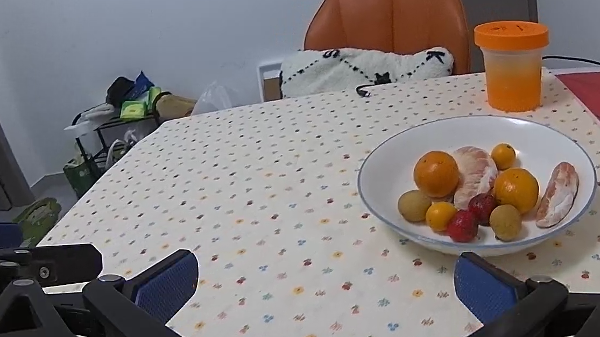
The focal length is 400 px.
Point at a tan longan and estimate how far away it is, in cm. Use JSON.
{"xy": [414, 206], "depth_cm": 31.6}
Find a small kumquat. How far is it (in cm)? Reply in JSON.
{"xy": [505, 155], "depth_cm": 35.3}
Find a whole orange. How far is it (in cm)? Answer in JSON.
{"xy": [437, 174], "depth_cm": 33.2}
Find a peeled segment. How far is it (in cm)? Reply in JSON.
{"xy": [558, 194], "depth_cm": 26.8}
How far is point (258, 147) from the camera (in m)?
0.54
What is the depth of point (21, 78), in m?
2.06
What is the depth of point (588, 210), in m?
0.29
